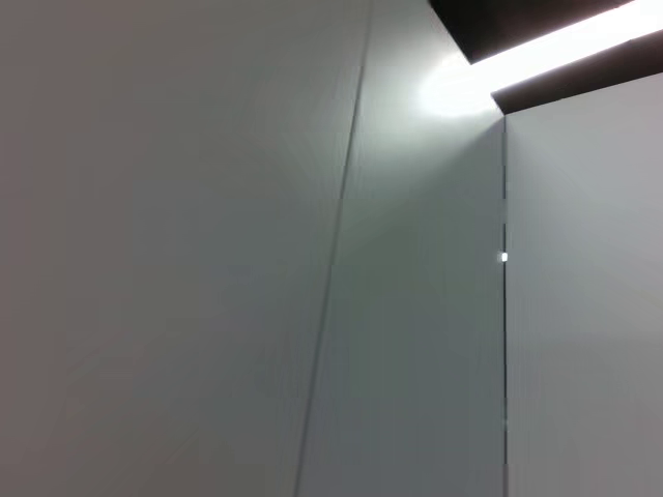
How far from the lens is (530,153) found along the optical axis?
103.4 cm

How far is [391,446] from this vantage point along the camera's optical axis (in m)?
0.62

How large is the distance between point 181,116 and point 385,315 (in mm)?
305

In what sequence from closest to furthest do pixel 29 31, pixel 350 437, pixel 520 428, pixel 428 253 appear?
pixel 29 31
pixel 350 437
pixel 428 253
pixel 520 428

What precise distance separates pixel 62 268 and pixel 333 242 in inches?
10.99

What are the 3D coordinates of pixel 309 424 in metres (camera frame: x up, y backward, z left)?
(-0.145, -0.531, 0.013)

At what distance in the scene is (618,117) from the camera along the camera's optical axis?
960mm

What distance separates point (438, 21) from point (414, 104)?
7.44 inches

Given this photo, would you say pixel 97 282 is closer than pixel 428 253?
Yes

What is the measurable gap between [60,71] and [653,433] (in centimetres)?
72.2

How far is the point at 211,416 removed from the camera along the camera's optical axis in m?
0.45

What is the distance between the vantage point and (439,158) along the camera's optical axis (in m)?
0.85

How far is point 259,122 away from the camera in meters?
0.55

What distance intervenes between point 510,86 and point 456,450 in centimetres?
268.6

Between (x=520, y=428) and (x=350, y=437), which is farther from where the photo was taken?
(x=520, y=428)

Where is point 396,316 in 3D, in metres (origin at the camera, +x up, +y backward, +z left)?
(-0.070, -0.681, -0.077)

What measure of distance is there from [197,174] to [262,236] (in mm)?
79

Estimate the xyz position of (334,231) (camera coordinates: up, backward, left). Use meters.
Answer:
(0.019, -0.611, -0.009)

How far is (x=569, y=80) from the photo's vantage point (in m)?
2.92

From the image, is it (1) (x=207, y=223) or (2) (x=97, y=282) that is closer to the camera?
(2) (x=97, y=282)

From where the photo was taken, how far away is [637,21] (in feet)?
7.79

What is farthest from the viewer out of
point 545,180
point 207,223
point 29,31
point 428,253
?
point 545,180

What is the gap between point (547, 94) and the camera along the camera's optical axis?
9.984ft
